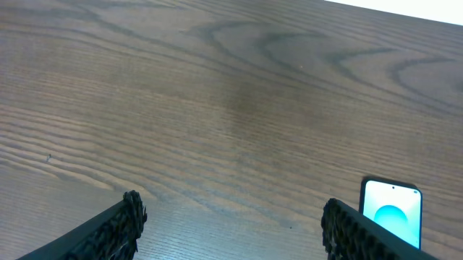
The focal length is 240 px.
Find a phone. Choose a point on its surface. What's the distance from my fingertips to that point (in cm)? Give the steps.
Where the fingertips would meet: pixel (230, 213), depth ≈ 9.5 cm
Phone: pixel (391, 198), depth ≈ 30.0 cm
Ahead = object depth - fingertip depth = 30.0 - 9.5 = 20.5 cm
Right of the fingertips ≈ 20.5 cm
Down from the fingertips ≈ 5.4 cm
Total distance = √(ahead² + right² + down²) = √(20.5² + 20.5² + 5.4²) = 29.5 cm
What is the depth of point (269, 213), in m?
0.303
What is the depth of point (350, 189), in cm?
31.0
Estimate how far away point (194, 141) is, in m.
0.322
